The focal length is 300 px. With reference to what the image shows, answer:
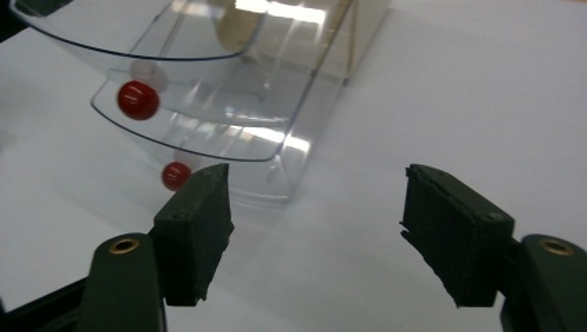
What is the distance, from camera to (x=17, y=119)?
0.263m

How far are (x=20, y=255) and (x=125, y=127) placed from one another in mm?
109

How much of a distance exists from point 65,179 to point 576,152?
1.159 feet

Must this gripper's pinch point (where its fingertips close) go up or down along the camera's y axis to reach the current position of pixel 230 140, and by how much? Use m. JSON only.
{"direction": "up", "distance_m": 0.026}

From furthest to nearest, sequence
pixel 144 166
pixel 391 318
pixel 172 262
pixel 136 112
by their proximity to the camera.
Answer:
pixel 144 166
pixel 391 318
pixel 136 112
pixel 172 262

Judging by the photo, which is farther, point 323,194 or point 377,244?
point 323,194

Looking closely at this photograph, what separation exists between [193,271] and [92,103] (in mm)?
262

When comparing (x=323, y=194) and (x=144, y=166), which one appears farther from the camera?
(x=144, y=166)

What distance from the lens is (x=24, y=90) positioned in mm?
287

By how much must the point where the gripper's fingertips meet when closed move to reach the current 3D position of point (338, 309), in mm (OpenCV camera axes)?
(14, 67, 41)

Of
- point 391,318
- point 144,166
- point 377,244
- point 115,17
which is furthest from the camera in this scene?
point 115,17

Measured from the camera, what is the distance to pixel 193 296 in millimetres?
71

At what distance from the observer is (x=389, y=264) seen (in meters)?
0.164

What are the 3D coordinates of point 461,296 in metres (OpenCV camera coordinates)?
(0.041, 0.032, 0.072)

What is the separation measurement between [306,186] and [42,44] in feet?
1.160

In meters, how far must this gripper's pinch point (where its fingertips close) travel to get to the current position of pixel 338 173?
0.092

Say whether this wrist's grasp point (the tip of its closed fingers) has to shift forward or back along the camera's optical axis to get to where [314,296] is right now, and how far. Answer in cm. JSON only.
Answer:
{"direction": "forward", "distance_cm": 4.6}

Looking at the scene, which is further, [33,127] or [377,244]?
[33,127]

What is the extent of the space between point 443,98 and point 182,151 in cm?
20.4

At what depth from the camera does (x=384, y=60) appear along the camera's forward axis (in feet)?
0.882

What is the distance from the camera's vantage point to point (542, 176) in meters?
0.187

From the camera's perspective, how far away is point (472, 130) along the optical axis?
0.701 ft

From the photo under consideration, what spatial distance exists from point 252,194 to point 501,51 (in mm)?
250

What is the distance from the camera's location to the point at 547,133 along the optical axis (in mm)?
206

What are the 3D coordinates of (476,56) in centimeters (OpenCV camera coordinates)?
(16.1, -9.6, 26.2)

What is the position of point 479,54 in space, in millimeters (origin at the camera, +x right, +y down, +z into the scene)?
(164, -98, 262)

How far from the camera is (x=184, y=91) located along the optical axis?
26.6cm
